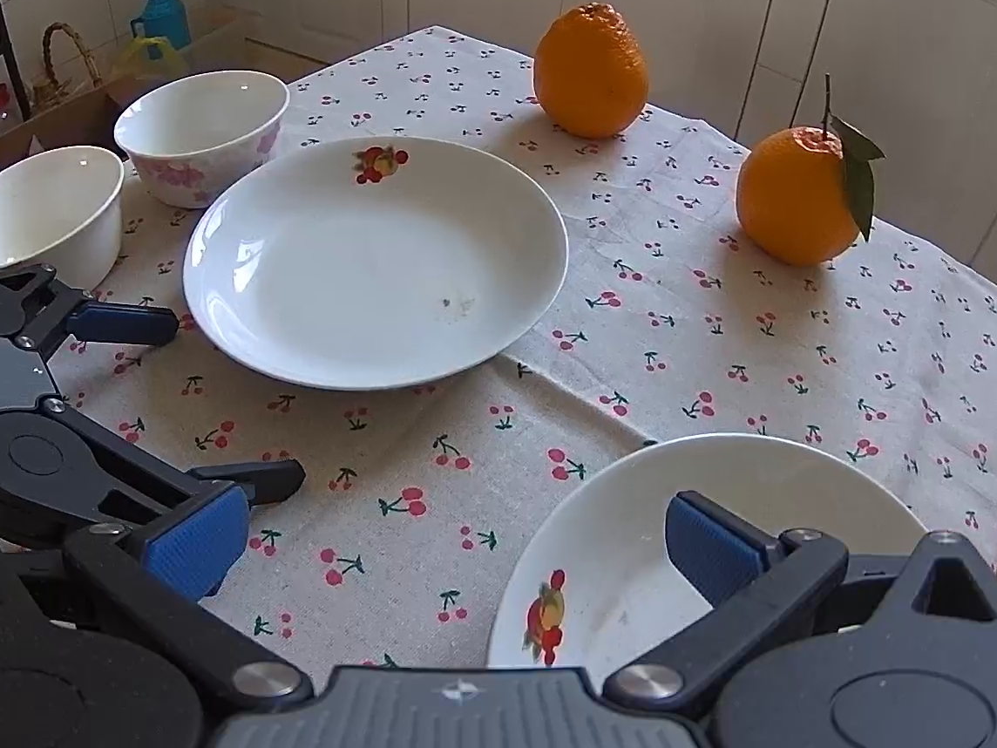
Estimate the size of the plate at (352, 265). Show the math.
Physical size ≈ 17.8 cm
Opposite edges: (183, 269), (567, 259)
Size in pixels = √((567 − 183)² + (269 − 259)²) = 384 px
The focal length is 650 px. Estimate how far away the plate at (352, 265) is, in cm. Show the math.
Distance = focal length × physical size / size in pixels = 650 × 17.8 / 384 = 30.1 cm
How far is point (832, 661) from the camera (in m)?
0.05
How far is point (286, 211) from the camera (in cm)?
34.4
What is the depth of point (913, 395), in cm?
28.4
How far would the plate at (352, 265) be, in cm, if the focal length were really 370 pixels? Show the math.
Distance = focal length × physical size / size in pixels = 370 × 17.8 / 384 = 17.2 cm
